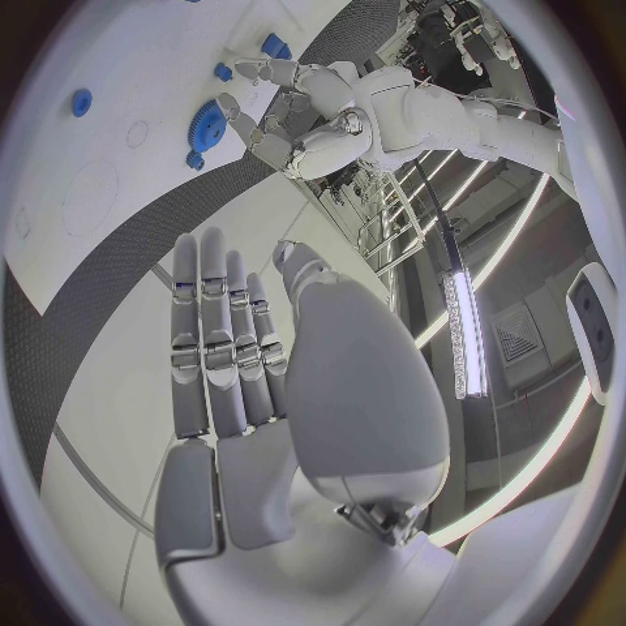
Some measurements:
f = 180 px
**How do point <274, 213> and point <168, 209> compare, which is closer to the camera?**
That would be point <168, 209>.

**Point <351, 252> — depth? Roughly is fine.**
I'd estimate 114cm.

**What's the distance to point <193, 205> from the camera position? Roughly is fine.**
Somewhere near 27cm.

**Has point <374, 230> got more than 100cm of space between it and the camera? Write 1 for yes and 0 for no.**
1

